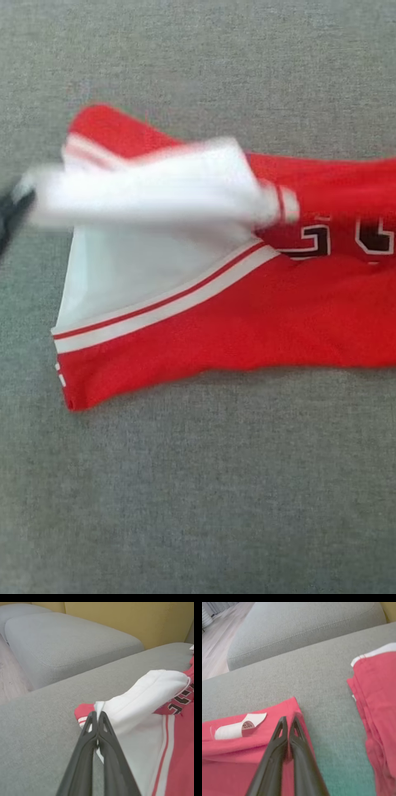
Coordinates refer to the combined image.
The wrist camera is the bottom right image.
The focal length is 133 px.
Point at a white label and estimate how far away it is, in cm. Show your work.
Location: (236, 730)
Edges: (215, 739), (266, 715)
Apparent size = √((266 - 215)² + (739 - 715)²) = 56 px
Real size ≈ 7.3 cm
Depth = focal length · real size / apparent size = 133 · 7.3 / 56 = 17.3 cm
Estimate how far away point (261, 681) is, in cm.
24.5
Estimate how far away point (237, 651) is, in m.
0.473
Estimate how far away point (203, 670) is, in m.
1.405
